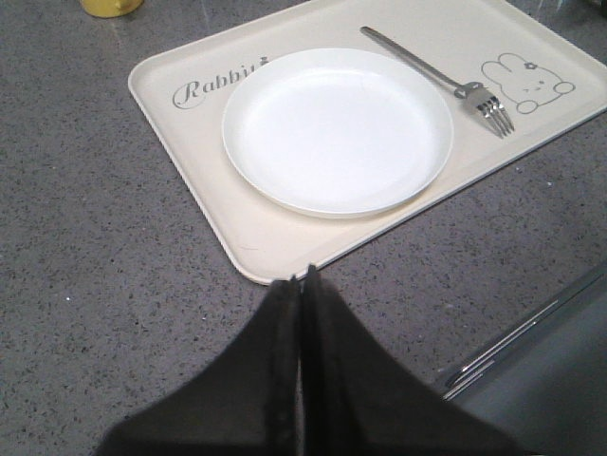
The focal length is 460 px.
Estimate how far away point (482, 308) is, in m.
0.301
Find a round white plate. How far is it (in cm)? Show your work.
Pixel: (336, 132)
Edge pixels: (223, 133), (452, 133)
Size in the image = 452 - 223 = 229 px
Actual size ~ 18.1 cm
Depth = focal length * actual size / size in the image = 460 * 18.1 / 229 = 36.4 cm
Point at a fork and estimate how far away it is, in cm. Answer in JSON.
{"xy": [475, 94], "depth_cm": 40.3}
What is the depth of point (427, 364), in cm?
28.0
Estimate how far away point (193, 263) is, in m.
0.322
